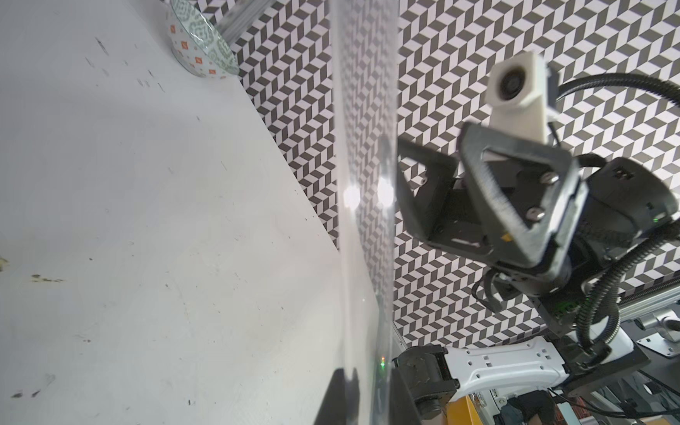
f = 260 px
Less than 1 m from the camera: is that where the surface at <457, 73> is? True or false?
True.

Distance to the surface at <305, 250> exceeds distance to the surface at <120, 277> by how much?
0.299 m.

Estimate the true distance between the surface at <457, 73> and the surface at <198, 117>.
0.529 m.

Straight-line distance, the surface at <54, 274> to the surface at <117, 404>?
0.097 m.

